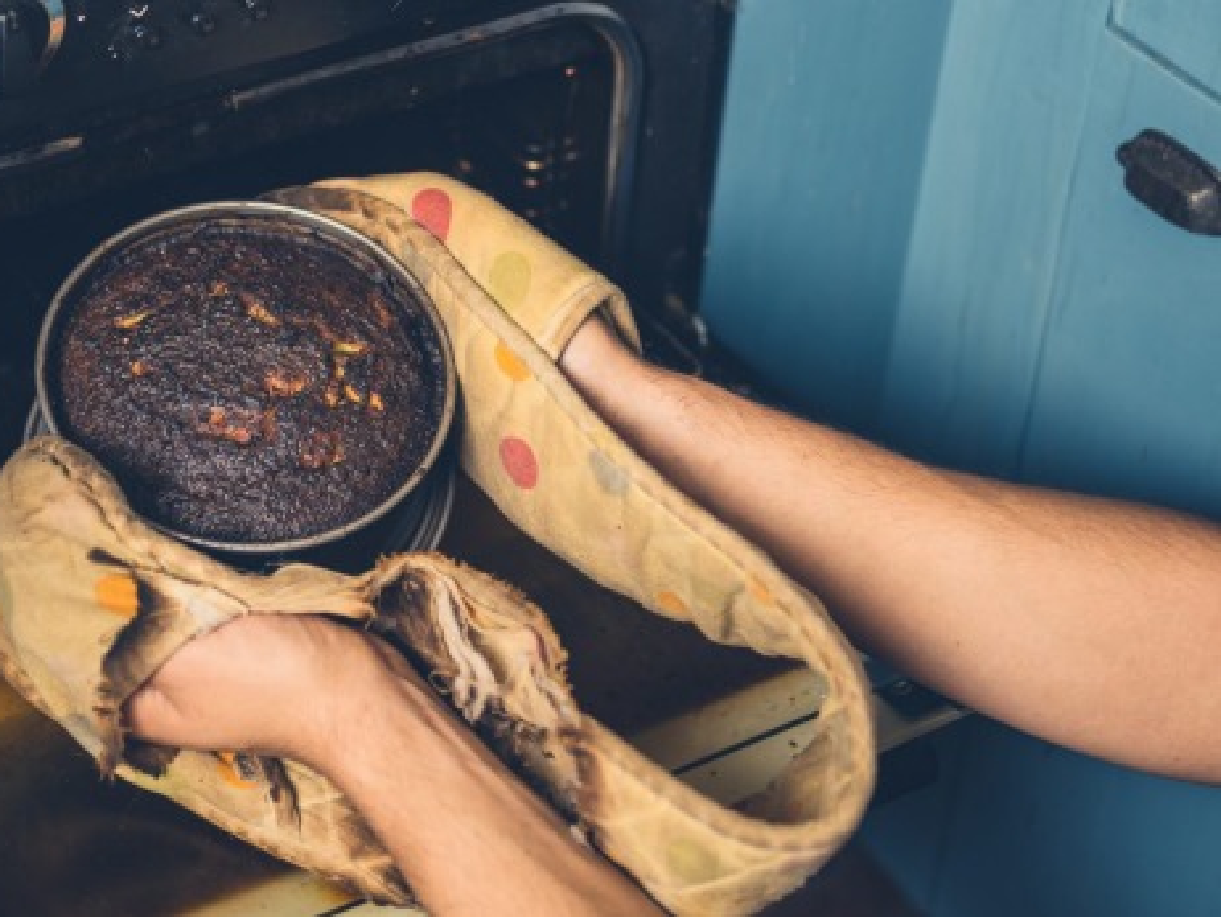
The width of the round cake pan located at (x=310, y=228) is 0.20 m.
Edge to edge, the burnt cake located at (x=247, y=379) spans 0.19 m.
